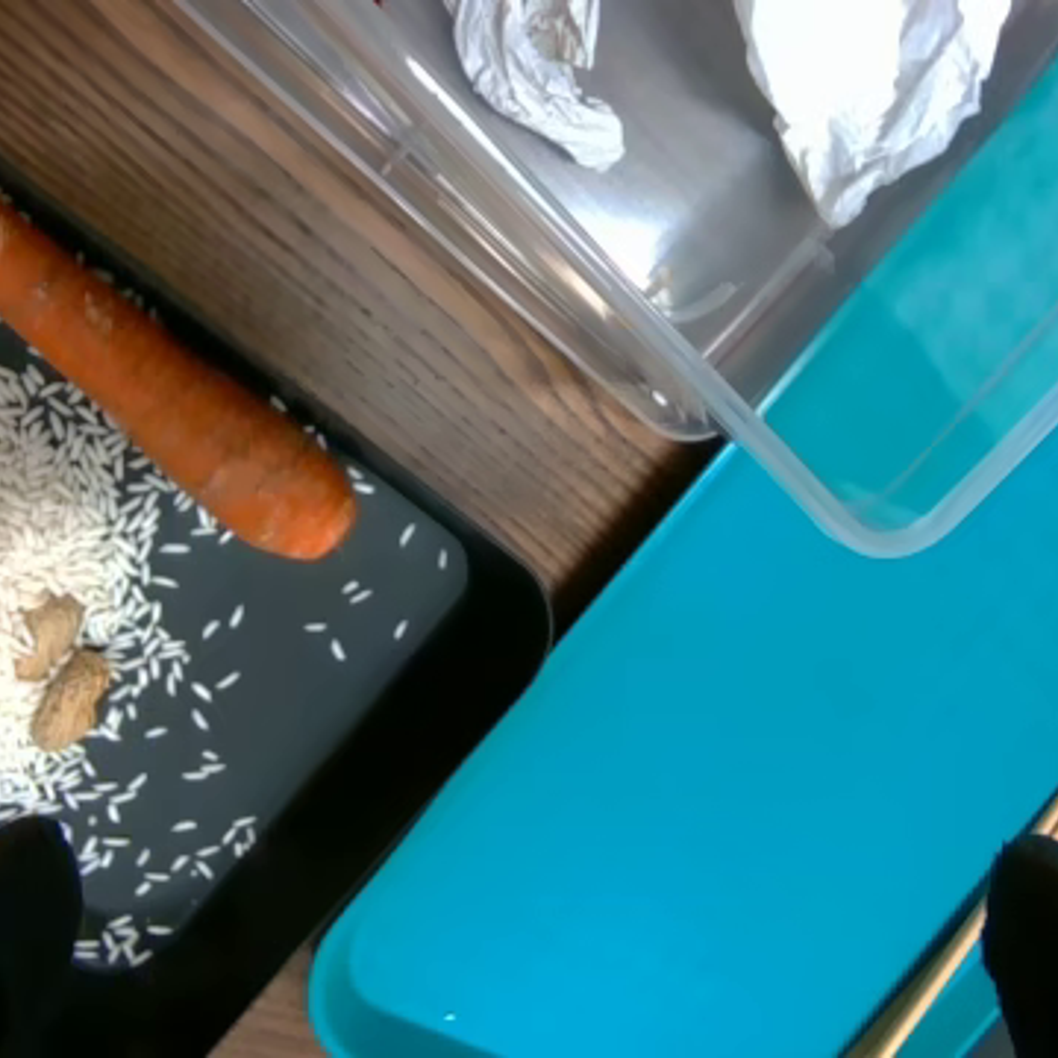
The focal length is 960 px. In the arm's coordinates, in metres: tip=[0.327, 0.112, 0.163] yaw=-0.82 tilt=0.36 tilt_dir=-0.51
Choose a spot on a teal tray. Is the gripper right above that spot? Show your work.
Teal tray: at (680, 880)
Going straight down, the gripper lands at: (324, 478)
Offset right in the picture ≈ 0.120 m
Offset up in the picture ≈ -0.169 m
Picture right, in the arm's axes = (cos(yaw), sin(yaw)) = (cos(-0.82), sin(-0.82)) = (0.682, -0.731)
Picture up, in the arm's axes = (-sin(yaw), cos(yaw)) = (0.731, 0.682)
Move = offset right × picture right + offset up × picture up = 0.120 × (0.682, -0.731) + (-0.169) × (0.731, 0.682) = (-0.042, -0.203) m
Target = tip + move = (0.327, 0.112) + (-0.042, -0.203) = (0.285, -0.091) m
Distance to move = √((-0.042)² + (-0.203)²) = 0.207 m
Lined up (within 0.02 m)? 0.207 ≥ 0.02, so no
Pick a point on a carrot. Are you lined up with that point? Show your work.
Carrot: at (221, 442)
Going straight down, the gripper lands at: (324, 478)
Offset right in the picture ≈ -0.022 m
Offset up in the picture ≈ 0.009 m
Picture right, in the arm's axes = (cos(yaw), sin(yaw)) = (cos(-0.82), sin(-0.82)) = (0.682, -0.731)
Picture up, in the arm's axes = (-sin(yaw), cos(yaw)) = (0.731, 0.682)
Move = offset right × picture right + offset up × picture up = -0.022 × (0.682, -0.731) + 0.009 × (0.731, 0.682) = (-0.008, 0.022) m
Target = tip + move = (0.327, 0.112) + (-0.008, 0.022) = (0.319, 0.134) m
Distance to move = √((-0.008)² + 0.022²) = 0.023 m
Lined up (within 0.02 m)? 0.023 ≥ 0.02, so no
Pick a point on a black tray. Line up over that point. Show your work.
Black tray: at (157, 1009)
Going straight down, the gripper lands at: (324, 478)
Offset right in the picture ≈ -0.055 m
Offset up in the picture ≈ -0.157 m
Picture right, in the arm's axes = (cos(yaw), sin(yaw)) = (cos(-0.82), sin(-0.82)) = (0.682, -0.731)
Picture up, in the arm's axes = (-sin(yaw), cos(yaw)) = (0.731, 0.682)
Move = offset right × picture right + offset up × picture up = -0.055 × (0.682, -0.731) + (-0.157) × (0.731, 0.682) = (-0.152, -0.067) m
Target = tip + move = (0.327, 0.112) + (-0.152, -0.067) = (0.175, 0.045) m
Distance to move = √((-0.152)² + (-0.067)²) = 0.166 m
Lined up to begin with (within 0.02 m)? 0.166 ≥ 0.02, so no
